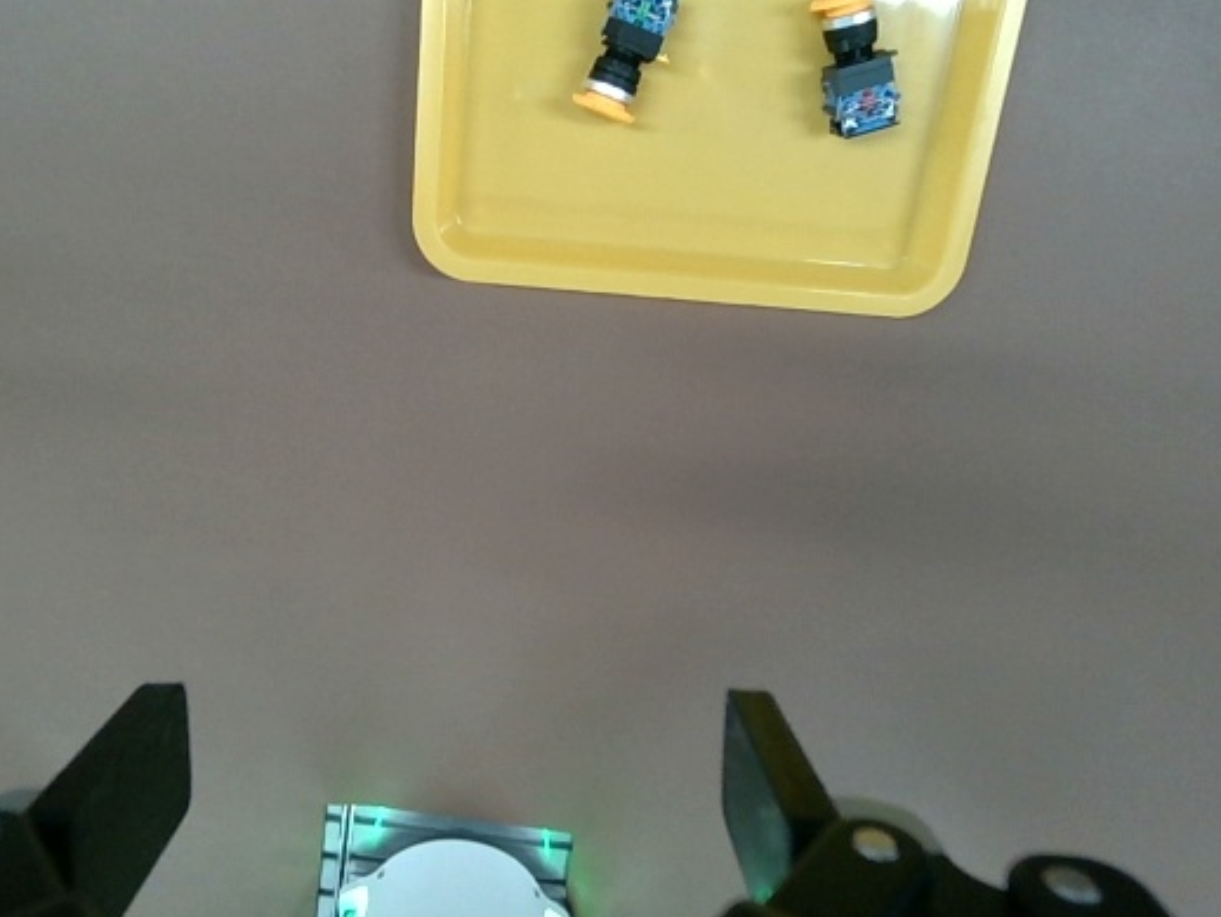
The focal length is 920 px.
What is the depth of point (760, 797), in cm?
12.4
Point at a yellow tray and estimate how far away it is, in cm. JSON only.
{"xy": [708, 234], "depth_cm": 57.0}
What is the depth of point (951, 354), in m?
0.589
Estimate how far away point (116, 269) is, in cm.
58.0
